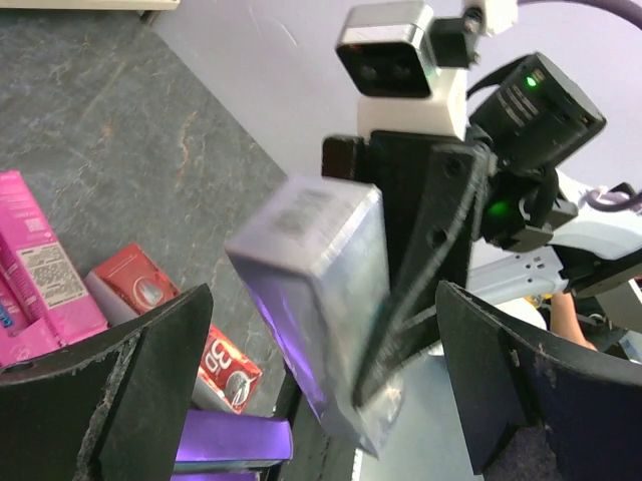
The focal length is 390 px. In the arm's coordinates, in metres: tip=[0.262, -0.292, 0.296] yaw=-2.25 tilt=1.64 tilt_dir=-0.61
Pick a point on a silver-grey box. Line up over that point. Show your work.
Silver-grey box: at (308, 256)
Spot straight below the gripper: (322, 291)
Gap right in the image ≈ -0.025 m
Gap up in the image ≈ -0.011 m (measured in the arm's xy plane; from this camera angle, the point appears above the landing spot)
Image right, in the arm's axes = (cos(yaw), sin(yaw)) = (cos(-2.25), sin(-2.25)) = (-0.628, -0.778)
Image up, in the arm's axes = (-sin(yaw), cos(yaw)) = (0.778, -0.628)
Move = gap right × image right + gap up × image up = -0.025 × (-0.628, -0.778) + (-0.011) × (0.778, -0.628) = (0.007, 0.026) m
Target = tip + move = (0.262, -0.292) + (0.007, 0.026) = (0.269, -0.266) m
Distance to move = √(0.007² + 0.026²) = 0.027 m
Lined up already (within 0.02 m)? 0.027 ≥ 0.02, so no
